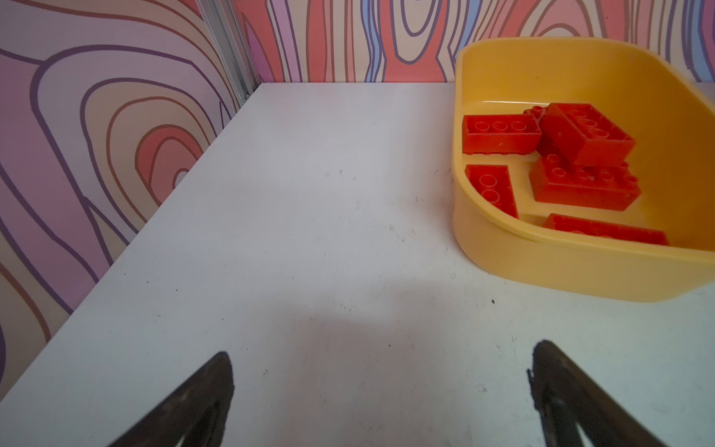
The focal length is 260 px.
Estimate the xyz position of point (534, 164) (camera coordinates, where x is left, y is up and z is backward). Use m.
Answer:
(-0.165, 0.051, -0.242)

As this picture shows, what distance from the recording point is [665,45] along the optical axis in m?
0.318

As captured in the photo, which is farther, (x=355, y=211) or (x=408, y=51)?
(x=408, y=51)

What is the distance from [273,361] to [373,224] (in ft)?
0.385

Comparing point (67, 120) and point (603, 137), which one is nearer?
point (603, 137)

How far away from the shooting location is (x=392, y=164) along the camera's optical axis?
26.3cm

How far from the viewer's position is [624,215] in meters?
0.200

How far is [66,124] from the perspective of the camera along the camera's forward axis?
0.767ft

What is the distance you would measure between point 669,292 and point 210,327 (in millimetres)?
277

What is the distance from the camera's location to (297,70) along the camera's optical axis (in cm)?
42.6

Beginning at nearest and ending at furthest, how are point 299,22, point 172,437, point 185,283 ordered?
1. point 172,437
2. point 185,283
3. point 299,22

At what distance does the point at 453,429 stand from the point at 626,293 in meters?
0.122

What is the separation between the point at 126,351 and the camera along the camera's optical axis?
0.180 metres

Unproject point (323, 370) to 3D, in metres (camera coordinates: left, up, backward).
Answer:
(0.020, -0.083, -0.161)

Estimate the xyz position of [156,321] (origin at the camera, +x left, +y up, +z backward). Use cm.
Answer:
(14.4, -6.6, -19.1)

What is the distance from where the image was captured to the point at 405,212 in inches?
8.88

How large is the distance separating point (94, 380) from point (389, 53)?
1.455 ft

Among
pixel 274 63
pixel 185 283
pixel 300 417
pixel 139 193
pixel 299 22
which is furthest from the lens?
pixel 274 63

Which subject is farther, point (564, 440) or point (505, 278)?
point (505, 278)

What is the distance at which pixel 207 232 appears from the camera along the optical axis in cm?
23.8

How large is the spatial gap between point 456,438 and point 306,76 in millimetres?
460

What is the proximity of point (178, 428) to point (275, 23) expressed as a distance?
459 millimetres

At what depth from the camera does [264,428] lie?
146mm
